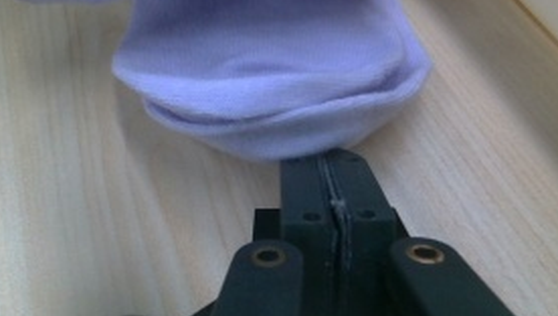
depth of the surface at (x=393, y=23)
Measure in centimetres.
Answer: About 10.4 centimetres.
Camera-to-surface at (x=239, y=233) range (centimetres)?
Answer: 11.2 centimetres from the camera.
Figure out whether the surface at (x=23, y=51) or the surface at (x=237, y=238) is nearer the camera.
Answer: The nearer one is the surface at (x=237, y=238).
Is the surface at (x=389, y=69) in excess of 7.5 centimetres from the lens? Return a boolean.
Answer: true
